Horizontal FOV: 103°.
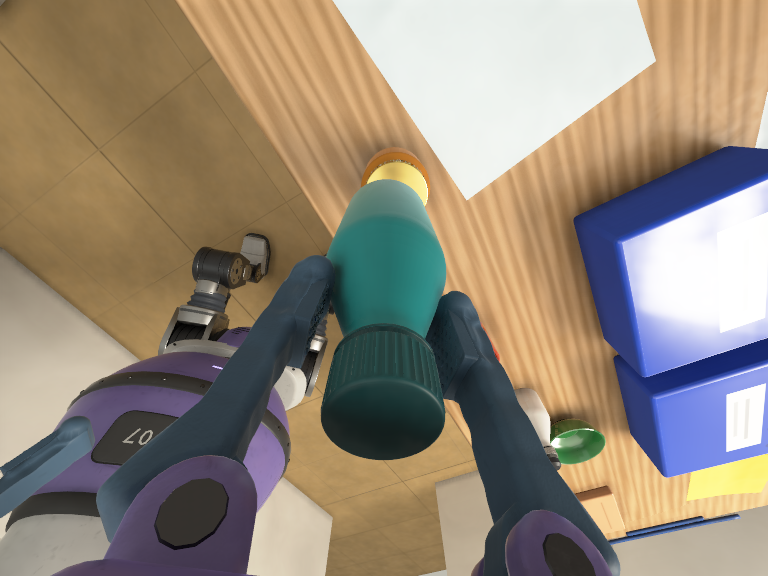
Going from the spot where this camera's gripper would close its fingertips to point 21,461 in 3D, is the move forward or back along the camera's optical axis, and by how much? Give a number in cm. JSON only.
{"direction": "forward", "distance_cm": 4.6}

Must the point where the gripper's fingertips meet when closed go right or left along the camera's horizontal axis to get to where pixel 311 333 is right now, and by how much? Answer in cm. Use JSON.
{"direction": "left", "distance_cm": 2.3}

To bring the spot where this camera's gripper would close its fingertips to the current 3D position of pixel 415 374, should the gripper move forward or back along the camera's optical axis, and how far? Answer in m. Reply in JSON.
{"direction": "back", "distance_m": 0.062}

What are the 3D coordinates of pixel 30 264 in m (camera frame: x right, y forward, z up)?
(-1.600, 1.393, 0.106)

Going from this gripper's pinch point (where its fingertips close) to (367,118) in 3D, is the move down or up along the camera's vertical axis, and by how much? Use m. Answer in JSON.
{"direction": "up", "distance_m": 0.242}

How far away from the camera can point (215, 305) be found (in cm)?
95.5

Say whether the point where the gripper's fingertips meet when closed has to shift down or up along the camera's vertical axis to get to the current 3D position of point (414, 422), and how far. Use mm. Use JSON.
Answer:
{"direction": "down", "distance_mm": 27}

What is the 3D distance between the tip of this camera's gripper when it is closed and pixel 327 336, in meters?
1.50

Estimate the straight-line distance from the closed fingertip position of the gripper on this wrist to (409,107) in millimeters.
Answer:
381

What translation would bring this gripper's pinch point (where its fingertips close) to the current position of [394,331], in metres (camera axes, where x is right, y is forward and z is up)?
(0.004, -0.048, -0.005)

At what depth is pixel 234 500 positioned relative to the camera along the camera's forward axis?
49 millimetres

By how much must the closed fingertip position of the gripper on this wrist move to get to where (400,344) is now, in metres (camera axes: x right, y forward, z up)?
(0.005, -0.054, -0.008)

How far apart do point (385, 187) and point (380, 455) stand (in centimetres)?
15.2

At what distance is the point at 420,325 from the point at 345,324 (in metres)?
0.03

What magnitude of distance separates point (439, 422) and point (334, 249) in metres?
0.09

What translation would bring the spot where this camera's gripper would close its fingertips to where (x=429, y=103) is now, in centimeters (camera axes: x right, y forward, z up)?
(6.2, 28.1, 25.7)

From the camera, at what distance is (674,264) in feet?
1.34

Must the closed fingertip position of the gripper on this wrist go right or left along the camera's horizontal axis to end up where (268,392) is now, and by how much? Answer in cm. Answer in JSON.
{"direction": "left", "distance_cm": 2.9}

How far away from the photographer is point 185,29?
0.99m

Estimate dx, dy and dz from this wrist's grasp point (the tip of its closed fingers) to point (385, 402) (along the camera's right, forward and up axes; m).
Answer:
(0.001, -0.062, -0.020)
